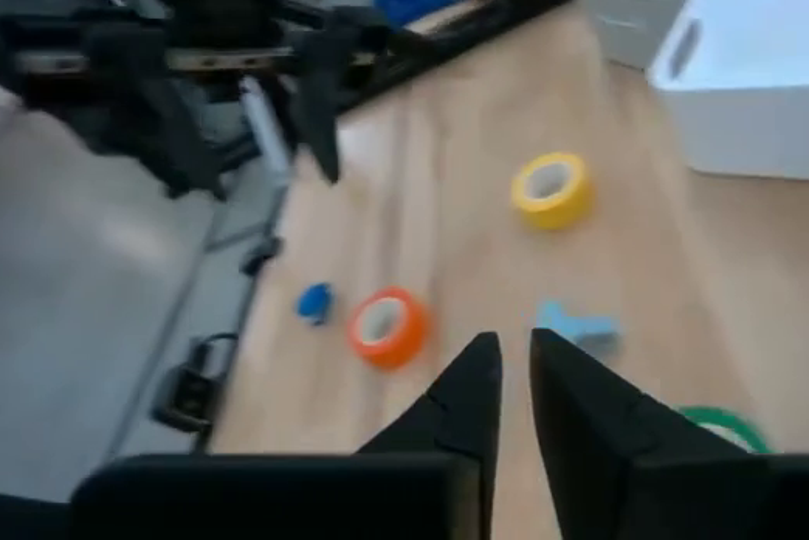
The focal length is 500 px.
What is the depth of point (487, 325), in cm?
37.4
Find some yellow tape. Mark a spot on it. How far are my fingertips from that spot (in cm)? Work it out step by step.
Where the fingertips would meet: at (512, 349), depth ≈ 10.9 cm
Yellow tape: at (552, 185), depth ≈ 40.5 cm
Ahead = object depth − fingertip depth = 40.5 − 10.9 = 29.6 cm
Right of the fingertips ≈ 6.1 cm
Down from the fingertips ≈ -8.2 cm
Total distance = √(ahead² + right² + down²) = √(29.6² + 6.1² + (-8.2)²) = 31.3 cm
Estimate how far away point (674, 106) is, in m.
0.317
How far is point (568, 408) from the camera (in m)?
0.077
